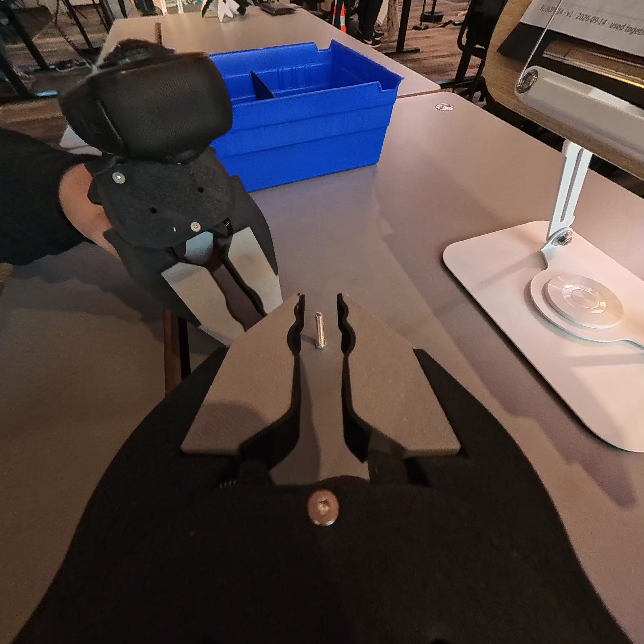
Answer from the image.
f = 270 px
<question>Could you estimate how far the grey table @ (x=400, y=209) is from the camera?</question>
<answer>13.8 in</answer>
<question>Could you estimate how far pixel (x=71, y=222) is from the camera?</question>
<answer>7.7 in</answer>
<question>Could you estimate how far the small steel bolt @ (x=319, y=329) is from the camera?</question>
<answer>8.6 in</answer>
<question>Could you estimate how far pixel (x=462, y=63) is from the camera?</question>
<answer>99.2 in</answer>
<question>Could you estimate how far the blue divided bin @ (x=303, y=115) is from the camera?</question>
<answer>12.5 in</answer>
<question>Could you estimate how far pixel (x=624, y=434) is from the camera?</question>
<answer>7.5 in</answer>
